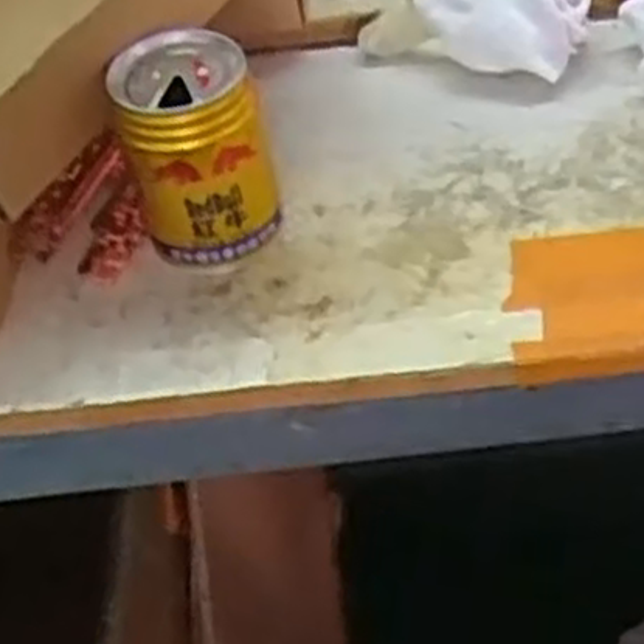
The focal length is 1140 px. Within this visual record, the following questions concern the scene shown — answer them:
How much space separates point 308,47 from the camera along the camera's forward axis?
639 millimetres

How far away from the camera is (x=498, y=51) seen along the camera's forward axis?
0.572 meters

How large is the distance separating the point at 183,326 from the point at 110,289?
0.044m

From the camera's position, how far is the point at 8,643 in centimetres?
77.4

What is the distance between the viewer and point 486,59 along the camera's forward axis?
584mm

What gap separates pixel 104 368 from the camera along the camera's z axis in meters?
0.503

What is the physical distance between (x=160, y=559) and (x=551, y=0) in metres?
0.436

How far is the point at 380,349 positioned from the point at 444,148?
5.30 inches

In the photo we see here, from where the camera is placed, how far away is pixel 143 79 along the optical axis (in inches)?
19.56

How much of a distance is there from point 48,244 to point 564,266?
239 mm

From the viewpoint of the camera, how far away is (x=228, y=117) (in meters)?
0.485

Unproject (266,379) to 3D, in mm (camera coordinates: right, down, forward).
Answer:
(-23, 24, 488)

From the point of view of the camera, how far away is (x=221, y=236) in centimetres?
51.7

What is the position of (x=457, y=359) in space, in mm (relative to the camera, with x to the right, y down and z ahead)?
(58, 16, 480)

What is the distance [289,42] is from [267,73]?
2.5 centimetres

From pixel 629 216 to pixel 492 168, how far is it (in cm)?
7.4

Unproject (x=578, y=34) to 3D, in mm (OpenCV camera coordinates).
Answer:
(135, -152, 588)

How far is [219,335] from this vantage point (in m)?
0.509
